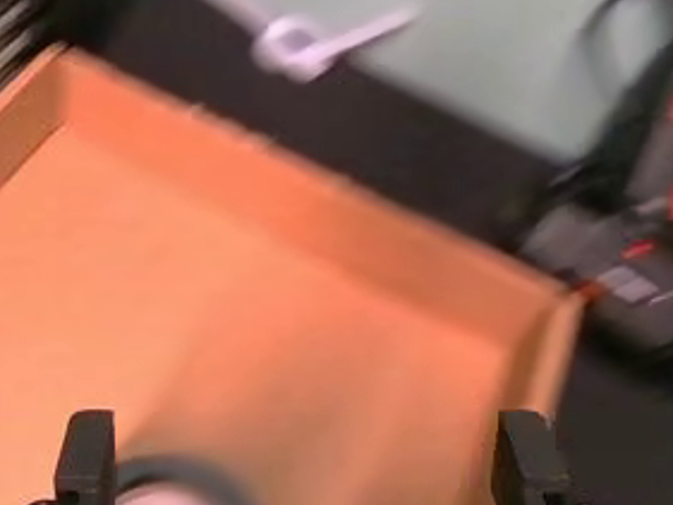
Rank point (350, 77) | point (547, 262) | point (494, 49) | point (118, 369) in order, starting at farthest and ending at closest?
point (350, 77), point (494, 49), point (547, 262), point (118, 369)

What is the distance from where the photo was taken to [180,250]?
0.338 meters

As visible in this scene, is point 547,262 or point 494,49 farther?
point 494,49

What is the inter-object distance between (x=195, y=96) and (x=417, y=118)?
0.096 meters

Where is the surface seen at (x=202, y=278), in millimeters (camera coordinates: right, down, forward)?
(-47, 9, 333)

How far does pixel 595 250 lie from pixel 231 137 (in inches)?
5.11

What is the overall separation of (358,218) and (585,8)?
0.396ft

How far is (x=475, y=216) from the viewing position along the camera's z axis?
1.238 feet

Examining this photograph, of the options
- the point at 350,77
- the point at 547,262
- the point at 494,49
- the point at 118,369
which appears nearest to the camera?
the point at 118,369

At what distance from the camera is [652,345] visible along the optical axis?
33.5 centimetres

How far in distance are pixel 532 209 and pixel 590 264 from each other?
0.030 m

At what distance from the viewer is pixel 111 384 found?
0.302 meters

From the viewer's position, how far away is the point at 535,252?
1.080 feet

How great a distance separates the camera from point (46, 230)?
329 millimetres

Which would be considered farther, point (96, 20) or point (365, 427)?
point (96, 20)

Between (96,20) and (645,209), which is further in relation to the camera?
(96,20)

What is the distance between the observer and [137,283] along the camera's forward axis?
32.6cm

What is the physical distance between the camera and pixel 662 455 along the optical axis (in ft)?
1.091

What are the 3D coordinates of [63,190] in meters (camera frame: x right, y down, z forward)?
(-0.101, -0.023, 0.341)

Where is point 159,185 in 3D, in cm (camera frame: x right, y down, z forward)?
(-6.7, -2.6, 35.3)

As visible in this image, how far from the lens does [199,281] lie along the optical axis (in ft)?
1.088

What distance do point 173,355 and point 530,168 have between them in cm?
17.5
